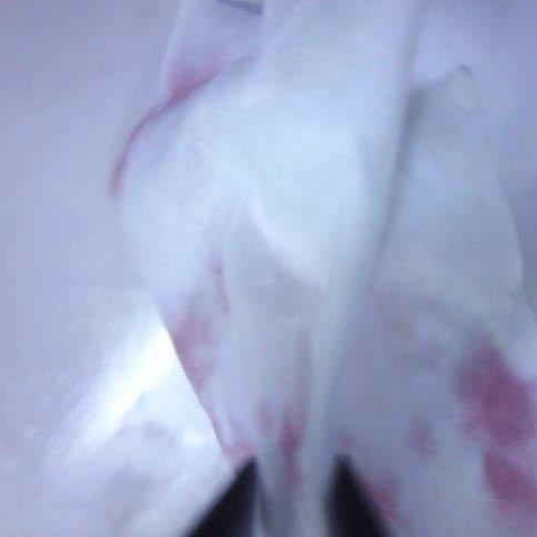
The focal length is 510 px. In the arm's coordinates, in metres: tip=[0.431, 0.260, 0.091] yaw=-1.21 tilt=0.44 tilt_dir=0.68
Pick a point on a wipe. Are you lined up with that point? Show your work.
Wipe: pixel (349, 280)
Spot straight below the gripper: (344, 369)
Gap right in the picture ≈ 0.001 m
Gap up in the picture ≈ 0.026 m
Picture right, in the arm's axes = (cos(yaw), sin(yaw)) = (cos(-1.21), sin(-1.21)) = (0.353, -0.936)
Picture up, in the arm's axes = (-sin(yaw), cos(yaw)) = (0.936, 0.353)
Move = gap right × picture right + gap up × picture up = 0.001 × (0.353, -0.936) + 0.026 × (0.936, 0.353) = (0.025, 0.008) m
Target = tip + move = (0.431, 0.260) + (0.025, 0.008) = (0.456, 0.268) m
Distance to move = √(0.025² + 0.008²) = 0.026 m
Lined up (within 0.02 m)? 0.026 ≥ 0.02, so no
